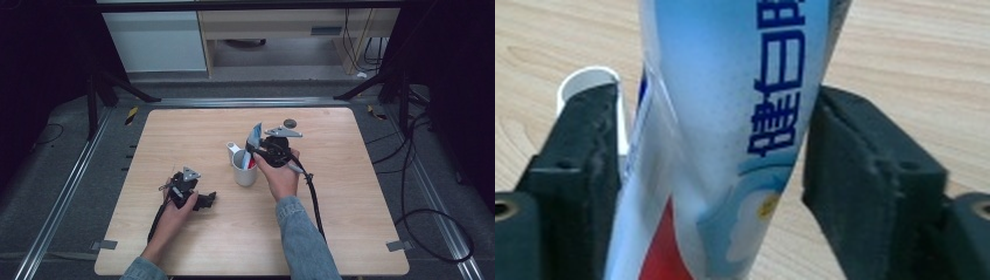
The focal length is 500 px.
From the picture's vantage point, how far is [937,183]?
7.3 centimetres

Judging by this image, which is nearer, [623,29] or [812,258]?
[812,258]

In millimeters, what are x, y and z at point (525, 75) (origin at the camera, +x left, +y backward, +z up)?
(147, -323, 43)

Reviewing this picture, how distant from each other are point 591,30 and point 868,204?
0.310 metres

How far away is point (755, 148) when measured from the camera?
79 mm

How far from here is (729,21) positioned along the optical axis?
68 mm

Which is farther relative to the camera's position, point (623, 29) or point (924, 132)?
point (623, 29)

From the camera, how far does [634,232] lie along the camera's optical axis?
0.090 meters

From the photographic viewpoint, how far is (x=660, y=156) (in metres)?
0.081

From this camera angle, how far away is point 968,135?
0.866 feet

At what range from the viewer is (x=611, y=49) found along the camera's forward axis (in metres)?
0.331

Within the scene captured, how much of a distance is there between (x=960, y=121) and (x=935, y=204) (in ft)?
0.698

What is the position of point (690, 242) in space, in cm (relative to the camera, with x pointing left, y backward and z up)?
(0.9, -8.5, -1.7)

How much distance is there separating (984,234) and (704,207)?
0.125 ft

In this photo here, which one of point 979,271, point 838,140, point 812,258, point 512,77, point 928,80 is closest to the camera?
point 979,271

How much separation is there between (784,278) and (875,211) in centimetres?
15.6

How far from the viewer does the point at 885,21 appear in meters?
0.322

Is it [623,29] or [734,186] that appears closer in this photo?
[734,186]

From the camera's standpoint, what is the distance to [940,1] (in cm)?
32.8

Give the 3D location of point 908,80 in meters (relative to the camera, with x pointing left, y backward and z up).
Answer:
(-0.090, -0.290, 0.034)

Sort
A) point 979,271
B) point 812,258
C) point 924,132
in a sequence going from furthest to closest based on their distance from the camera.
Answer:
point 924,132 → point 812,258 → point 979,271

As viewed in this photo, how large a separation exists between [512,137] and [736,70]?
0.258 meters
